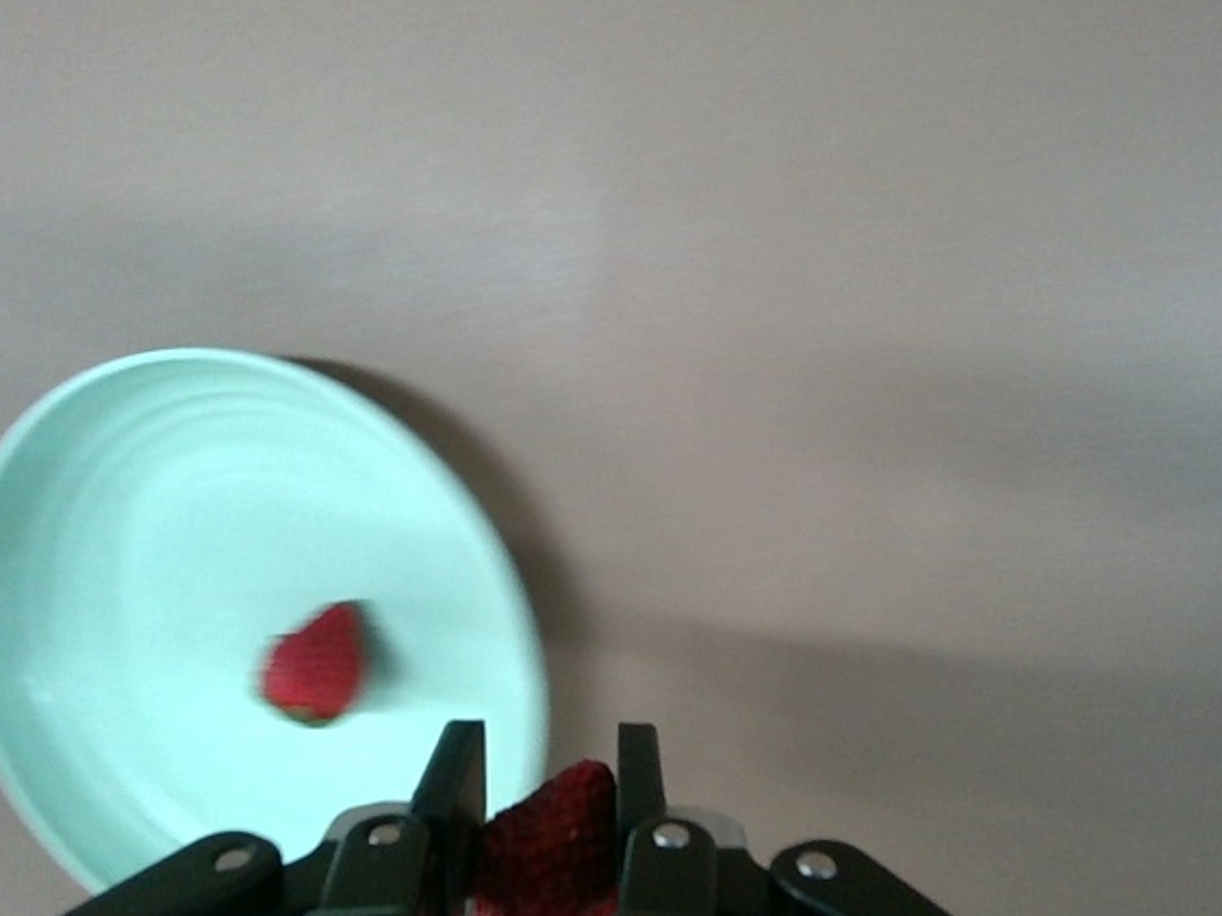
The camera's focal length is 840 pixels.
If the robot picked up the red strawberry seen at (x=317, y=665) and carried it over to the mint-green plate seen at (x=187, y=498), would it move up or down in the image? up
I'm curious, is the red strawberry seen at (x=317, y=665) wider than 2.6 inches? No.
